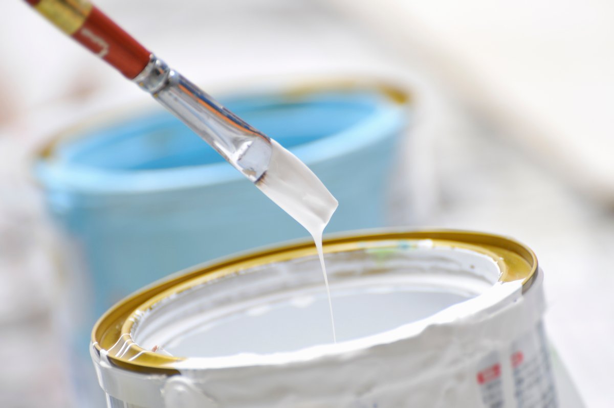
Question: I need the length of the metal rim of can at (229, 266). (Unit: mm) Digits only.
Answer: 90

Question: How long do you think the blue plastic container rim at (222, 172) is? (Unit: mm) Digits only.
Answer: 125

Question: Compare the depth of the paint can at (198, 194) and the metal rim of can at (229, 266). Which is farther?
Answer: paint can

